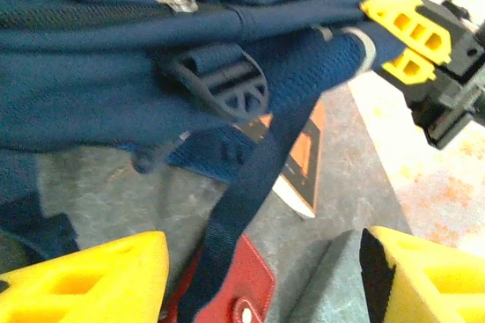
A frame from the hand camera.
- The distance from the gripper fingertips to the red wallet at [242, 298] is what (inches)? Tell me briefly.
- 6.8 inches.
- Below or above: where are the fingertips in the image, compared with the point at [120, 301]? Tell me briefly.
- The fingertips appear above the point at [120, 301] in the image.
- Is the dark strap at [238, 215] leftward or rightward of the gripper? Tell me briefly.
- Looks like left.
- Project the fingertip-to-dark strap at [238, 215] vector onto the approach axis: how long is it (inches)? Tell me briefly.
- 3.7 inches forward.
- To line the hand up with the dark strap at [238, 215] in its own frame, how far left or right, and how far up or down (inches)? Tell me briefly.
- It's 0.6 inches left and 2.9 inches down.
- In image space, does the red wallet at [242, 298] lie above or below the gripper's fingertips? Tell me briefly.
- The red wallet at [242, 298] appears below the gripper's fingertips in the photo.
